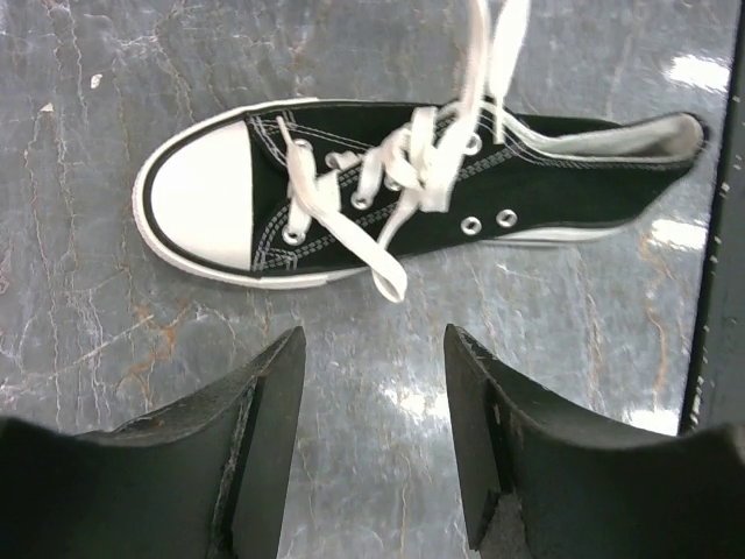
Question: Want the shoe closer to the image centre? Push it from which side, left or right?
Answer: left

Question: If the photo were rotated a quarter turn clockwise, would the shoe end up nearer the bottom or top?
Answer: top

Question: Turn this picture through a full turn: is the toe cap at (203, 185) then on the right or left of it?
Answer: left

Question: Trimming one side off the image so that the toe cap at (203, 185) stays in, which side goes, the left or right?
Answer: right

